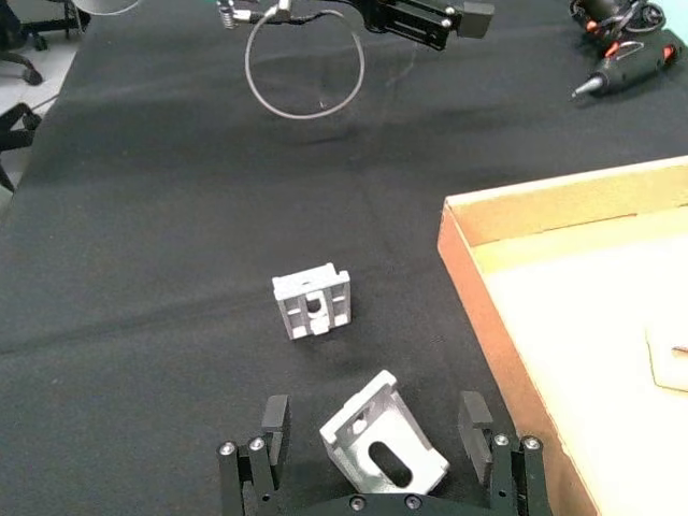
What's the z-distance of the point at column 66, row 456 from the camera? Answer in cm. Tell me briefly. Depth: 19.0 centimeters.
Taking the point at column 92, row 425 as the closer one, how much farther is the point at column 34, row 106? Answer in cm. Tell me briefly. Around 146.6 centimeters deeper.
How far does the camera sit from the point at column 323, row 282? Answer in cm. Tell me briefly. Close to 19.4 centimeters.
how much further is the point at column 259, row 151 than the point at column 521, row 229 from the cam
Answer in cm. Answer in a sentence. I'd say 6.8 centimeters.
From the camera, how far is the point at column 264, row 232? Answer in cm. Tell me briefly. Around 27.1 centimeters.
